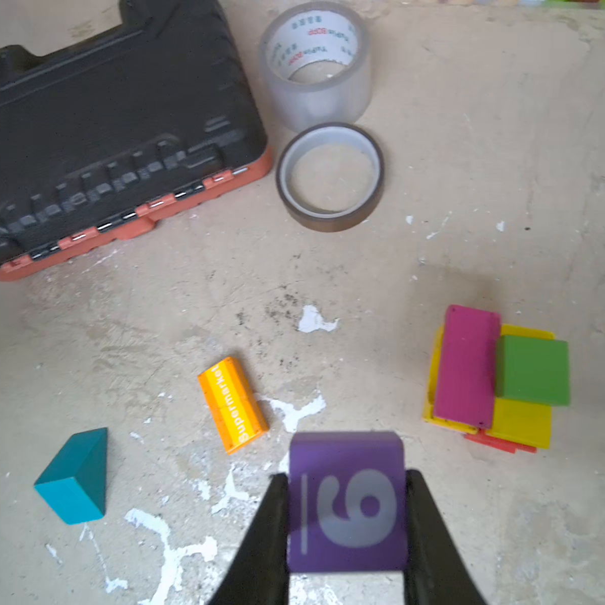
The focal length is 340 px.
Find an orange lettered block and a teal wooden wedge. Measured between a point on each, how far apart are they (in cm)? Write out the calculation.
Orange lettered block: at (232, 404), depth ≈ 24.1 cm
Teal wooden wedge: at (73, 477), depth ≈ 22.6 cm
Offset across the image ≈ 10.9 cm
Depth offset = 24.1 − 22.6 = 1.5 cm
Total distance = √(offset across the image² + depth offset²) = √(10.9² + 1.5²) = 11.0 cm
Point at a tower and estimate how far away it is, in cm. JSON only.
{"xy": [497, 381], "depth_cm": 18.3}
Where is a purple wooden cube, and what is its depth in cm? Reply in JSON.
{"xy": [346, 502], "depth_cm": 8.5}
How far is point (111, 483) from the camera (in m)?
0.25
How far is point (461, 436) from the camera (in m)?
0.23
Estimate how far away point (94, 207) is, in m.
0.26
